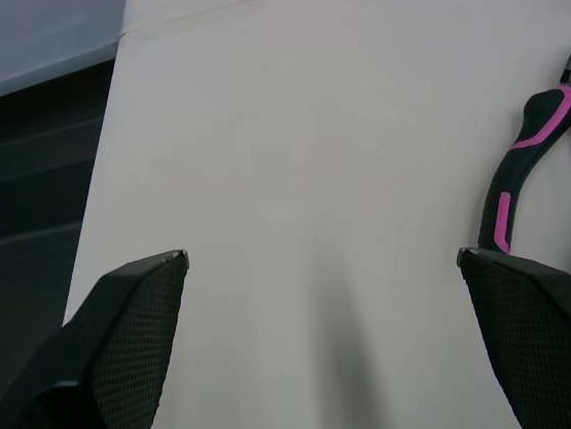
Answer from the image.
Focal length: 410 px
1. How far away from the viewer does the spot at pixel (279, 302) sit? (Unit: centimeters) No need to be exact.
About 19 centimeters.
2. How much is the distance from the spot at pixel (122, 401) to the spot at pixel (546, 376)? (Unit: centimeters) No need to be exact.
Just about 7 centimeters.
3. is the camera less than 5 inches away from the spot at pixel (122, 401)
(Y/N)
Y.
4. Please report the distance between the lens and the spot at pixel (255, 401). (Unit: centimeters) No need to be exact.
Close to 17 centimeters.
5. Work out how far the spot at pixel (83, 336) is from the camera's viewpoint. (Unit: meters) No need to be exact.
It's 0.06 meters away.
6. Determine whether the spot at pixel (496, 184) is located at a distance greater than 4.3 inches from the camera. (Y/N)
Y.
